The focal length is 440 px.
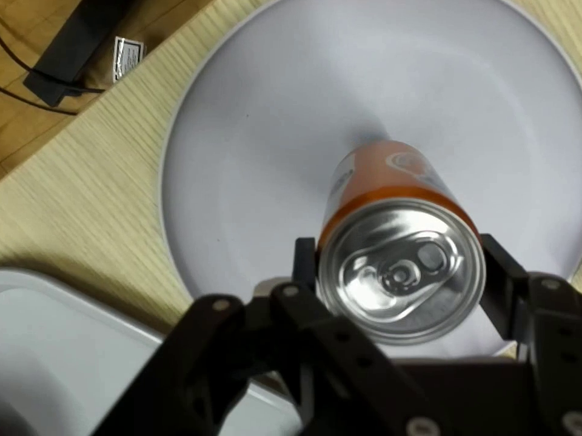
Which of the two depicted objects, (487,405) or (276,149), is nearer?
(487,405)

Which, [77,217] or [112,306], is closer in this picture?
[77,217]

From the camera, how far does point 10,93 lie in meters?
0.979

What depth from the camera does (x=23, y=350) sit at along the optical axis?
0.319m

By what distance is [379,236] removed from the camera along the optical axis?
143 millimetres

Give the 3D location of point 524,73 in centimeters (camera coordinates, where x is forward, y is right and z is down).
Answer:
(24.5, 13.3, -8.2)

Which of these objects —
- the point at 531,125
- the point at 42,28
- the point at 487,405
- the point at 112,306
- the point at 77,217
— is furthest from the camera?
the point at 42,28

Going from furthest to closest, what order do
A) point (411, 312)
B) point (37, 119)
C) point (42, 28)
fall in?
point (37, 119)
point (42, 28)
point (411, 312)

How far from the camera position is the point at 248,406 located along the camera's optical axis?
33.0 centimetres

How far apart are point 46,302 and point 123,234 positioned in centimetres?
7.3

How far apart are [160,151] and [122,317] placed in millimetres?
110

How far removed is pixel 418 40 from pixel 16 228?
27.4 cm

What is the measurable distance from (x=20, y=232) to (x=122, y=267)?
0.219 feet

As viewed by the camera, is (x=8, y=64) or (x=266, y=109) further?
(x=8, y=64)

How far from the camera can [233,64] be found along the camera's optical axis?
0.818ft

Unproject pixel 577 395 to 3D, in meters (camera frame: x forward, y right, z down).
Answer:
(0.073, 0.049, 0.030)

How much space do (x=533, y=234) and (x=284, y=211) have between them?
6.34 inches

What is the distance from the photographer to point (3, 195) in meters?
0.286

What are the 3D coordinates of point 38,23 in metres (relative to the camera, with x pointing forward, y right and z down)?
(0.929, -0.516, -0.398)

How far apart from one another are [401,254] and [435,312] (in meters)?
0.024

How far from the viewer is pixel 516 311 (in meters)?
0.128

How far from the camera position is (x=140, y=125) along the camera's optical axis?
10.61 inches

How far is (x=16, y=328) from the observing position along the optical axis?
0.313 meters
